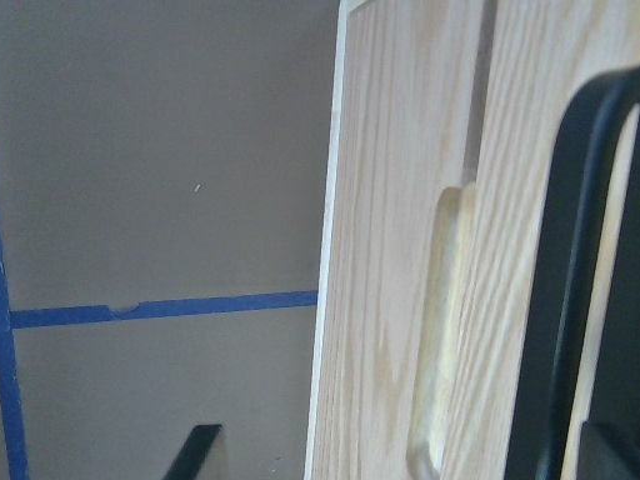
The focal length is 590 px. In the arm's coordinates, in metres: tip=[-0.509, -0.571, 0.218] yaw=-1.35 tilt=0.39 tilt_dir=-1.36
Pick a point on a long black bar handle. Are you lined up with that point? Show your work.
Long black bar handle: at (594, 118)
Going straight down, the gripper lands at: (249, 293)
Offset right in the image ≈ 0.026 m
Offset up in the image ≈ 0.081 m
Image right, in the arm's axes = (cos(yaw), sin(yaw)) = (cos(-1.35), sin(-1.35)) = (0.219, -0.976)
Image up, in the arm's axes = (-sin(yaw), cos(yaw)) = (0.976, 0.219)
Move = offset right × image right + offset up × image up = 0.026 × (0.219, -0.976) + 0.081 × (0.976, 0.219) = (0.085, -0.008) m
Target = tip + move = (-0.509, -0.571) + (0.085, -0.008) = (-0.424, -0.579) m
Length of the move = √(0.085² + (-0.008)²) = 0.085 m
Lined up (within 0.02 m)? 0.085 ≥ 0.02, so no
